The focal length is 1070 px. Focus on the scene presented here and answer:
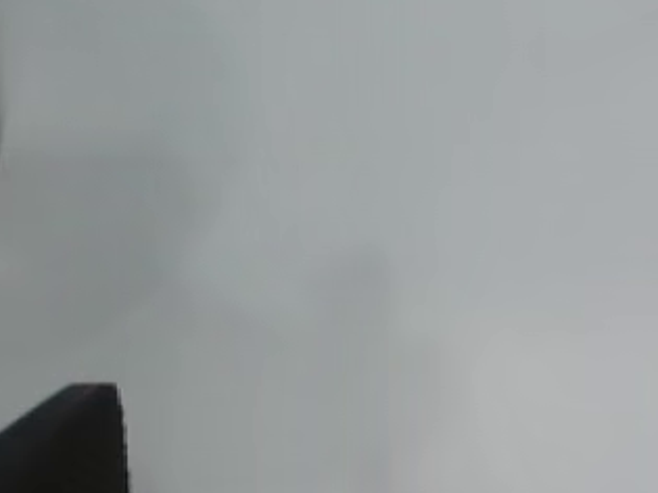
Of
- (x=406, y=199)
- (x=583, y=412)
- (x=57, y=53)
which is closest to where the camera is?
(x=583, y=412)

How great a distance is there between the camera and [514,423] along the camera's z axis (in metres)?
0.339

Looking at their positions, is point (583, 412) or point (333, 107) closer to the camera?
point (583, 412)

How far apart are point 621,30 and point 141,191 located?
8.09 inches

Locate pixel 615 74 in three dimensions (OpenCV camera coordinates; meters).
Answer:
(0.116, -0.070, 0.422)

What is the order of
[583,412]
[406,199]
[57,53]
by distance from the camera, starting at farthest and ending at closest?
1. [57,53]
2. [406,199]
3. [583,412]

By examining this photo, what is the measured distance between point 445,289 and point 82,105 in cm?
17.3

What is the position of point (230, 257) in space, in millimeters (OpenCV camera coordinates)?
(-35, 4, 391)

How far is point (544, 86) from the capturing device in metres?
0.422

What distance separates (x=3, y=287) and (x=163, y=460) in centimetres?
9.5

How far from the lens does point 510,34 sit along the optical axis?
442 mm

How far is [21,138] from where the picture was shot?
43.8 cm

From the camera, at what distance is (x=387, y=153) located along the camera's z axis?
0.412 metres

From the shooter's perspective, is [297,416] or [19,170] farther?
[19,170]

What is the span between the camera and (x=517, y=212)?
0.388m

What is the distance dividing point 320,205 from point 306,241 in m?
0.017

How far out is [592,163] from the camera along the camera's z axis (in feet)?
1.300

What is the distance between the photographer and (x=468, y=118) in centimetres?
41.7

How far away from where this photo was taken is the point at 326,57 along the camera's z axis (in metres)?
0.447

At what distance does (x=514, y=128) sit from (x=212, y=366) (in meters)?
0.147

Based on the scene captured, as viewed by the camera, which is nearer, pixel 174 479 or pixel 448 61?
pixel 174 479

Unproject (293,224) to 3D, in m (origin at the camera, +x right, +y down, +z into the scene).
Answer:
(-0.013, -0.008, 0.397)

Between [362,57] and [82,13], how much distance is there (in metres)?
0.127
